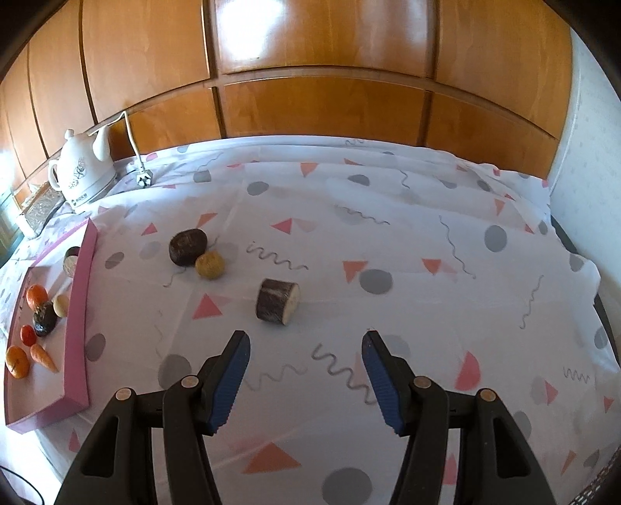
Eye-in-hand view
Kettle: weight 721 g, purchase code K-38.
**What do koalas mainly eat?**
Eucalyptus leaves

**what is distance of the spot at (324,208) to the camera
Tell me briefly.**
About 27.7 cm.

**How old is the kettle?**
I can't tell the kettle's age from the photo.

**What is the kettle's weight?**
The kettle's weight is given as 721 g.

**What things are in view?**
I can see a white kettle with a cord, a pink-edged tray of small food-like items, a few brown and yellowish pieces on a patterned cloth, wooden panels and two black gripper arms.

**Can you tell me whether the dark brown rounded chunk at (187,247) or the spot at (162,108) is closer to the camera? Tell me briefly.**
That would be the dark brown rounded chunk at (187,247).

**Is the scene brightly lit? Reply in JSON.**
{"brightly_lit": true}

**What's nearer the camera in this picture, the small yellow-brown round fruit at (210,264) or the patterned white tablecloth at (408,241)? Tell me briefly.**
Pretty sure it's the small yellow-brown round fruit.

